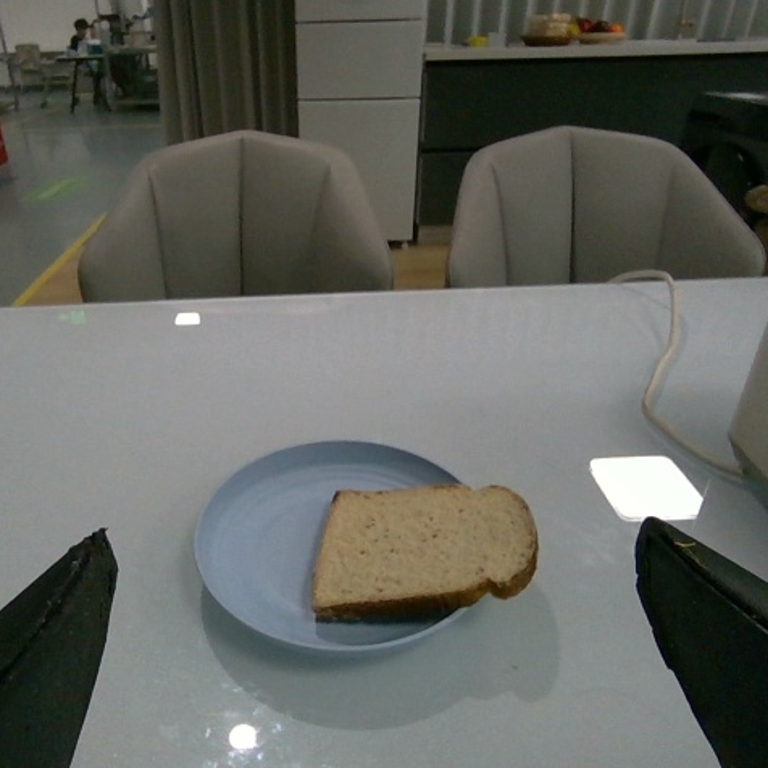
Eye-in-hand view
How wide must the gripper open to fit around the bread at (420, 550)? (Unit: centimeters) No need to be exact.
14 centimeters.

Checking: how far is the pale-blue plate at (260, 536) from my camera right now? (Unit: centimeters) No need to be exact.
46 centimeters.

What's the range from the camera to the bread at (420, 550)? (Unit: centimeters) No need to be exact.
40 centimeters.

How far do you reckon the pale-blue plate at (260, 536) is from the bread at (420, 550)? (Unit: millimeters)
118 millimeters.

